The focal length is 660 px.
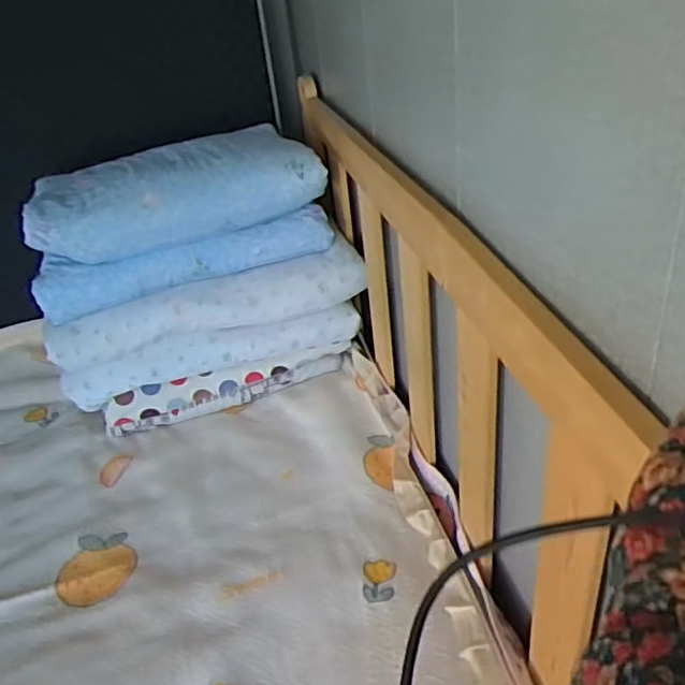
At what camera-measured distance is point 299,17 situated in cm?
164.4

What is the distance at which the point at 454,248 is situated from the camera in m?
0.808

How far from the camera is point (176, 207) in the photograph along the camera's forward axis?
134.5cm

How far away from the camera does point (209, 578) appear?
1.123 metres

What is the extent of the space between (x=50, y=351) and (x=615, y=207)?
119.7cm

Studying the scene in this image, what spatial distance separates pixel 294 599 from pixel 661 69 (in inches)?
36.38

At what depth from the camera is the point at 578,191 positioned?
0.578 m

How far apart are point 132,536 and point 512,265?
87.2cm

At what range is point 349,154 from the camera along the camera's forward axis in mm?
1228

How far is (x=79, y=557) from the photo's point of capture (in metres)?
1.242

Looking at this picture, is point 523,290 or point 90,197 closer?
point 523,290

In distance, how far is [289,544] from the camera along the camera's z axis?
117.7 cm

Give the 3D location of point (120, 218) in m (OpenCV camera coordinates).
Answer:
(-0.443, -0.248, 1.329)

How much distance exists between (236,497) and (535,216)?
84.9cm

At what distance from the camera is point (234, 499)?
1279 millimetres

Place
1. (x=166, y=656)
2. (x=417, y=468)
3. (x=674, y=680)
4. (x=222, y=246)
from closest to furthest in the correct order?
(x=674, y=680), (x=166, y=656), (x=417, y=468), (x=222, y=246)

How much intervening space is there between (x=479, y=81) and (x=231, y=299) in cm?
81.2

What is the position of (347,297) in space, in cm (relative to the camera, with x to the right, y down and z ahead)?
(1.1, -9.8, 146.4)

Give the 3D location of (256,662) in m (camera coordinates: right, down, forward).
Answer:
(-0.132, 0.491, 1.019)

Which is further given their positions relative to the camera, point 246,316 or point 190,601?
point 246,316

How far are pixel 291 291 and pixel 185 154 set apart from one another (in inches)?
15.05

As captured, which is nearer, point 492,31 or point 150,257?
point 492,31

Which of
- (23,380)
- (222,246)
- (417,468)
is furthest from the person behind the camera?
(23,380)
